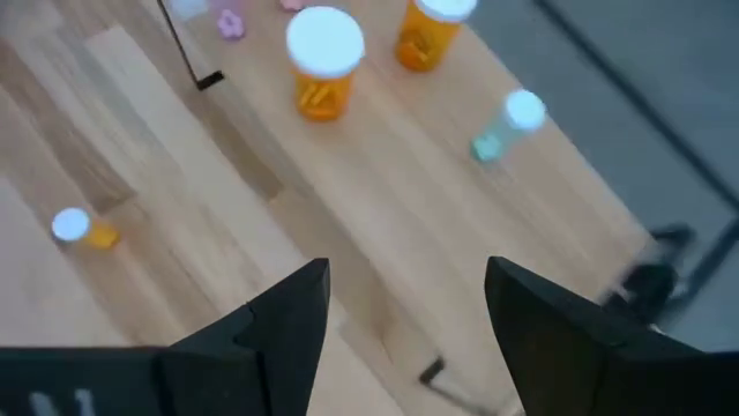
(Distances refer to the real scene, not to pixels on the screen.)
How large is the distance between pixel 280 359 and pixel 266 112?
9.20 inches

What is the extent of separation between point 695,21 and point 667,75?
0.359 meters

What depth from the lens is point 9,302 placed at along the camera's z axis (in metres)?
0.331

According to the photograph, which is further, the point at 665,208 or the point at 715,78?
the point at 715,78

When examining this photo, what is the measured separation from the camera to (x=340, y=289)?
38.8 cm

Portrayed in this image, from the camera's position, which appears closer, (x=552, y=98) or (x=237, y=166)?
(x=237, y=166)

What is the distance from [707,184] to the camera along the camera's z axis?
4.393 ft

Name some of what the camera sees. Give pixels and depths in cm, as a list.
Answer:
- pale green bottle (507, 125): 24.2 cm

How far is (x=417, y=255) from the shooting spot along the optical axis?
10.31 inches

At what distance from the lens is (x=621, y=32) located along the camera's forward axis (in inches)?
57.89

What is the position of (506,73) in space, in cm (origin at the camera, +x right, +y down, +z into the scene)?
(11.3, -11.6, 31.5)

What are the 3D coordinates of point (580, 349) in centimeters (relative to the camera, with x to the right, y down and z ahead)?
(3.6, 2.4, 6.4)

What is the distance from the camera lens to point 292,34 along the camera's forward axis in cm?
21.5

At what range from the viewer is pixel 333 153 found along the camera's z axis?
271mm

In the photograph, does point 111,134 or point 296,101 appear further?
point 111,134

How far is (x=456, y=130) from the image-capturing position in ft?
0.965

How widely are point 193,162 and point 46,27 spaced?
222 millimetres

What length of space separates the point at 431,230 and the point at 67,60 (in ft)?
1.411
